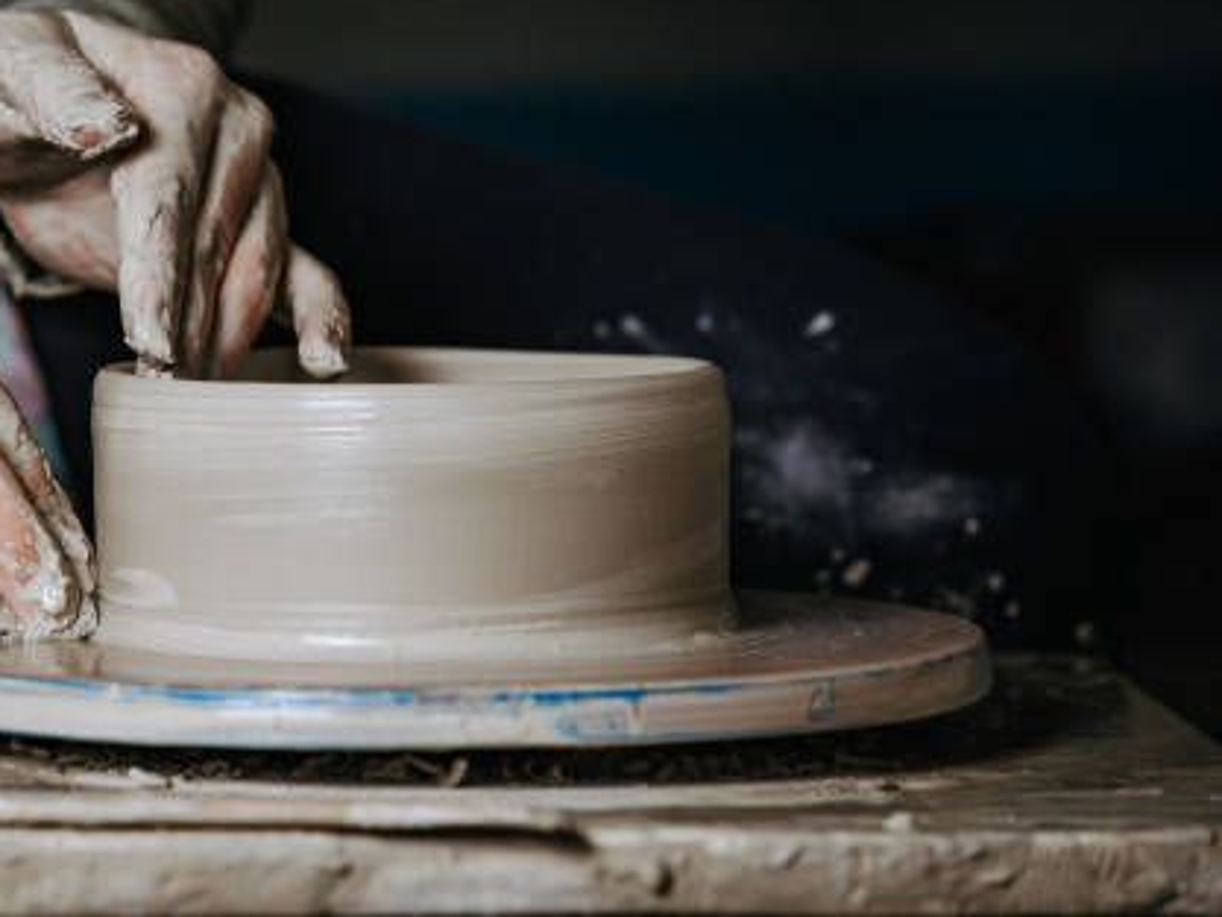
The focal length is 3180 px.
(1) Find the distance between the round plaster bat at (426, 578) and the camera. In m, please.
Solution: 0.851 m
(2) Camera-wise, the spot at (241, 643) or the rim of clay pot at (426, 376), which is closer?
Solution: the spot at (241, 643)
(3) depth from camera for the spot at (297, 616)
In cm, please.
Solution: 85.9 cm
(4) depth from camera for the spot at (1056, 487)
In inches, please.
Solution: 44.8 in
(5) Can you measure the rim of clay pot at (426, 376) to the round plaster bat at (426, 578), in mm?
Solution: 169 mm
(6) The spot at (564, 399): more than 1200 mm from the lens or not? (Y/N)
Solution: N
